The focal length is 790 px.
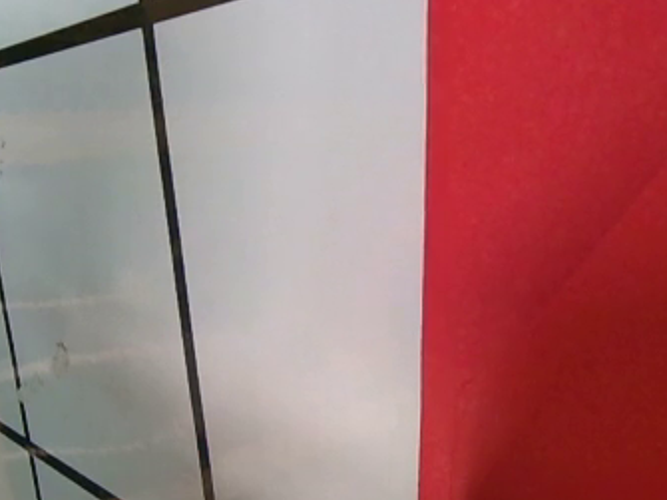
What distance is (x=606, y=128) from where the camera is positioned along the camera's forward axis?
6.9 centimetres

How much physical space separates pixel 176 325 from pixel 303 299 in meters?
0.040

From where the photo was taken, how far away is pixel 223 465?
14.1 centimetres

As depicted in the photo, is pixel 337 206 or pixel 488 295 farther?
pixel 337 206

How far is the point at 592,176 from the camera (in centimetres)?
7.1

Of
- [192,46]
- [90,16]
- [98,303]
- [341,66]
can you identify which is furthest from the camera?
[98,303]

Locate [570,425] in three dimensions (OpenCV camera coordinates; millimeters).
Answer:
(24, 18, 77)

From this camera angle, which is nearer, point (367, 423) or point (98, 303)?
point (367, 423)

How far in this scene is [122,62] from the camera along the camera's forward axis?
5.67 inches

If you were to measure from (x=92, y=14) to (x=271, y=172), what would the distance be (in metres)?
0.059

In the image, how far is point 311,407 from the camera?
0.116 m

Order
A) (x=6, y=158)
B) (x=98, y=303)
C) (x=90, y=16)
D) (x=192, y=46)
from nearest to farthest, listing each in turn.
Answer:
(x=192, y=46) → (x=90, y=16) → (x=98, y=303) → (x=6, y=158)

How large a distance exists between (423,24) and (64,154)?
10.6 centimetres

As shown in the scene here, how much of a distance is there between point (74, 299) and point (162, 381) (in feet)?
0.127

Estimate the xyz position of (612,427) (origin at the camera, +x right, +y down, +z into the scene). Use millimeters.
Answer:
(27, 17, 73)

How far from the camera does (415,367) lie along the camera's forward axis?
0.317ft

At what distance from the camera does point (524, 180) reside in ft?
0.252

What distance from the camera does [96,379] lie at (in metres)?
0.179

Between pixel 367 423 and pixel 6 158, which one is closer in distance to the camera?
pixel 367 423

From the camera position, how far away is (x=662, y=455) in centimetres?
6.9

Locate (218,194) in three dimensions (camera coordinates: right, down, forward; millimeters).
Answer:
(-17, -9, 127)

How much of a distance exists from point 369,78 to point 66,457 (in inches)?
5.88
